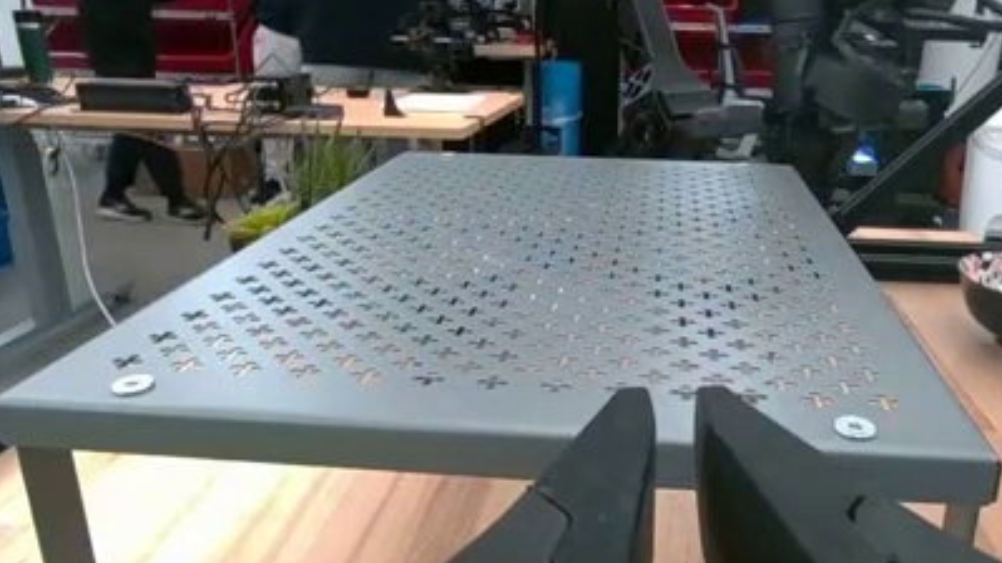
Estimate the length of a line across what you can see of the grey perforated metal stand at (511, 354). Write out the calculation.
Actual size ≈ 23.5 cm
Opposite edges: (19, 382), (906, 332)
Size in the image = √((906 − 19)² + (382 − 332)²) = 888 px
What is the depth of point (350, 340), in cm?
22.3
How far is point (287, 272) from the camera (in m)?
0.271
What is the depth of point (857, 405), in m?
0.195
